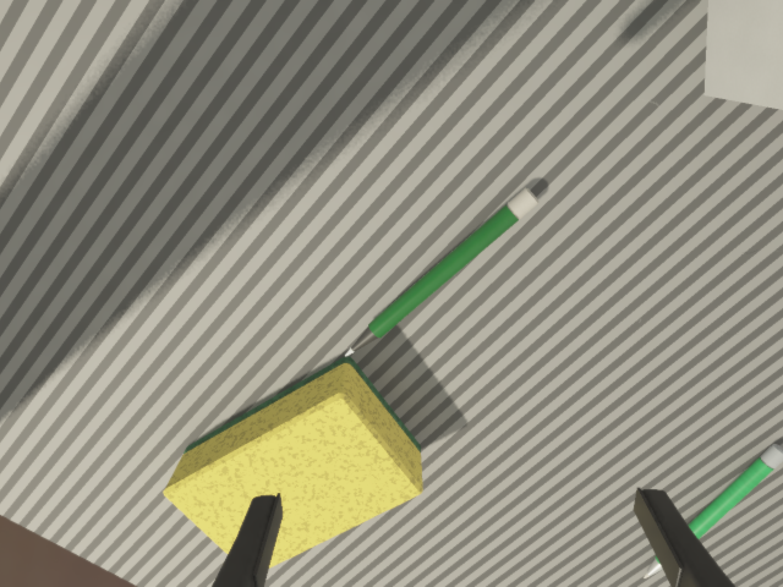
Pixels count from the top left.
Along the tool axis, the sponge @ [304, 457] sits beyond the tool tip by 0.121 meters.
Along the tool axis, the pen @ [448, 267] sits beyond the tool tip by 0.147 meters.
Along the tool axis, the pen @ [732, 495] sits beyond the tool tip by 0.155 meters.
